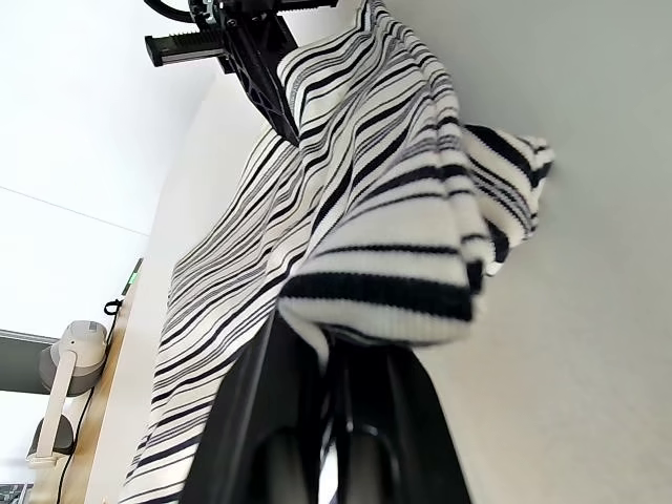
- What depth does the camera see the surface at (579,404) at?
1) 18.9 cm
2) 9.6 cm
- 2
- I need to know which of the surface at (512,416) and the surface at (212,21) is farther from the camera.
1) the surface at (512,416)
2) the surface at (212,21)
- 2
- Checking: how far is the surface at (559,435) from my camera right now?
1) 9.7 cm
2) 6.2 cm
3) 3.9 cm
- 1
- Please give distance of the surface at (559,435) from the surface at (212,21).
1) 15.1 cm
2) 26.5 cm
- 2
- What distance separates the surface at (639,112) from the camera?
1) 27.1 cm
2) 10.7 cm
3) 17.0 cm
- 2
- Quick one: depth of the surface at (632,298)?
1) 6.3 cm
2) 9.5 cm
- 2
- Roughly how far is the surface at (632,298) from the surface at (579,404) in the actual scene?
1) 3.6 cm
2) 1.7 cm
3) 7.4 cm
4) 0.8 cm
- 1
- What depth would a depth sensor at the camera report for the surface at (637,314)?
1) 9.3 cm
2) 4.4 cm
- 1
